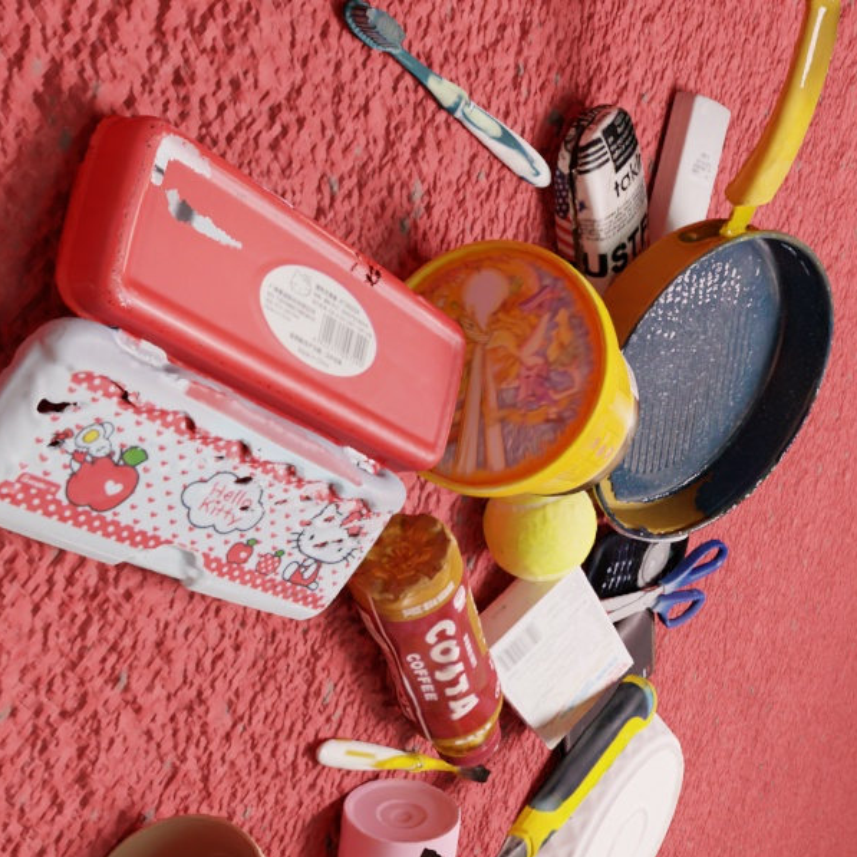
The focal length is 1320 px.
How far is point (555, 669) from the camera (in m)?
0.830
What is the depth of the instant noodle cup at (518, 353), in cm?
65.0
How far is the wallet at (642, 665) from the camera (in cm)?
98.0
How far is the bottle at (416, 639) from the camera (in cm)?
70.7
